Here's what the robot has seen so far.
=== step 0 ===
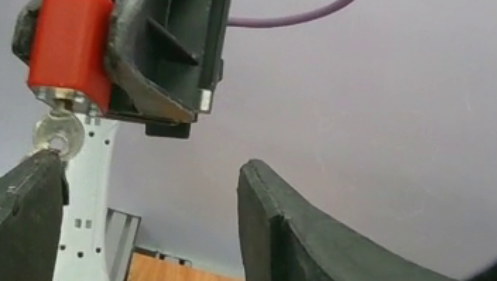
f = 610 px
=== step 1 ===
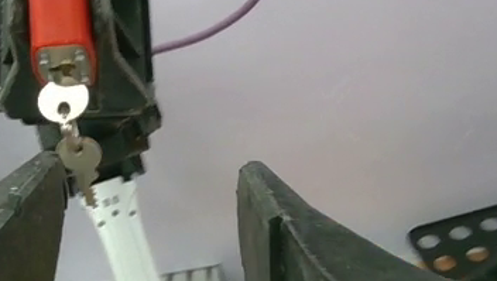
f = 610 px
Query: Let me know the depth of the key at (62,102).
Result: Around 0.182 m
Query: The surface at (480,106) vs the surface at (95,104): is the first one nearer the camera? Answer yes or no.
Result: No
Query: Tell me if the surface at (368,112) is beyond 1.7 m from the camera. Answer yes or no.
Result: No
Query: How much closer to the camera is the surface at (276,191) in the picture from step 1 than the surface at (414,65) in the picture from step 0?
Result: 0.669 m
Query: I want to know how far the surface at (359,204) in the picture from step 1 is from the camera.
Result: Around 0.911 m
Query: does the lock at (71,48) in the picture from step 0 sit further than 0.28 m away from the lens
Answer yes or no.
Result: No
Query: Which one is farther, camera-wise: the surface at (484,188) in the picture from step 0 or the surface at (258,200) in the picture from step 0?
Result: The surface at (484,188) in the picture from step 0
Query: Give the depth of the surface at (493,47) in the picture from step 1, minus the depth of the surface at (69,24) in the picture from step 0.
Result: 0.665 m
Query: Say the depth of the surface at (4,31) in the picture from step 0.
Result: Around 0.762 m
